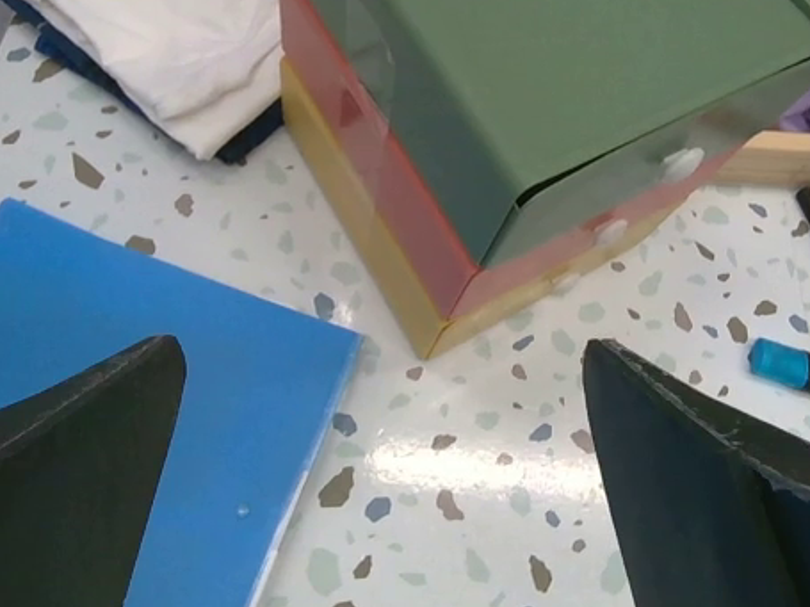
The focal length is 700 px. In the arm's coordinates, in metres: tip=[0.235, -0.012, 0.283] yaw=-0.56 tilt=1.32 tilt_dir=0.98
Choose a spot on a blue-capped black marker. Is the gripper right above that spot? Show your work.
Blue-capped black marker: pixel (784, 364)
Going straight down, the gripper lands at: (335, 500)
Offset right in the image ≈ 0.289 m
Offset up in the image ≈ 0.087 m
Image right, in the arm's axes = (cos(yaw), sin(yaw)) = (cos(-0.56), sin(-0.56)) = (0.847, -0.531)
Image up, in the arm's axes = (-sin(yaw), cos(yaw)) = (0.531, 0.847)
Move = offset right × image right + offset up × image up = 0.289 × (0.847, -0.531) + 0.087 × (0.531, 0.847) = (0.291, -0.080) m
Goal = tip + move = (0.235, -0.012) + (0.291, -0.080) = (0.526, -0.092) m
Length of the move = √(0.291² + (-0.080)²) = 0.302 m
Lined up (within 0.02 m)? 0.302 ≥ 0.02, so no
